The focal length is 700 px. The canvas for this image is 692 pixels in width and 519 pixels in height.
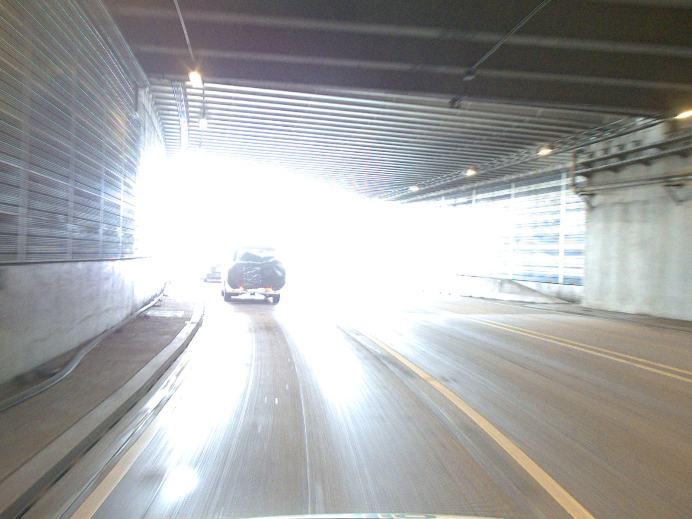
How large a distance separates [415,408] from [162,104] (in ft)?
47.8

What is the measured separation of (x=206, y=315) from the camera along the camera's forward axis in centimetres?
1754

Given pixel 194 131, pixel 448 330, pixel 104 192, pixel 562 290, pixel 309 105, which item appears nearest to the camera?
pixel 104 192

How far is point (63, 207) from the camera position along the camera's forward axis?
30.9ft

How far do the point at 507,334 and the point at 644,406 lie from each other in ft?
22.1

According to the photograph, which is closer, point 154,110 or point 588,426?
point 588,426

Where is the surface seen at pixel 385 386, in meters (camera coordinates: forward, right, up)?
(8.26, 0.47, -1.42)

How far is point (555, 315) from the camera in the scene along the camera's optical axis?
61.3 ft

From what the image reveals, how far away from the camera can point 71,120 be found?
970 centimetres

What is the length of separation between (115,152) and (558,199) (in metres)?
18.3

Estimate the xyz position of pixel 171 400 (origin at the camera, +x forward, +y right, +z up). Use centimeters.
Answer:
(746, -186, -143)

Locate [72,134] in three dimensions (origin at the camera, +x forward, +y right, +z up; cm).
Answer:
(973, -383, 166)

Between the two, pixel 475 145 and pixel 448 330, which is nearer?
pixel 448 330

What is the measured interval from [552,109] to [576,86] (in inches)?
55.3

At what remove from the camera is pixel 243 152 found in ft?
90.2

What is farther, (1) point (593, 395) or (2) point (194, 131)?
(2) point (194, 131)

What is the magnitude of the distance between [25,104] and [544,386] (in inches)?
265

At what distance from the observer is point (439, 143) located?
23556 millimetres

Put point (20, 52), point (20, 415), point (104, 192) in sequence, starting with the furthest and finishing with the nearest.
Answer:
1. point (104, 192)
2. point (20, 52)
3. point (20, 415)

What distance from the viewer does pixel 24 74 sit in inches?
303

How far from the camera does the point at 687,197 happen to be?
56.8 feet

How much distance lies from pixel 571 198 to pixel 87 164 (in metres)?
19.3

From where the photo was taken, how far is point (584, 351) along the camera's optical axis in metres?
11.3
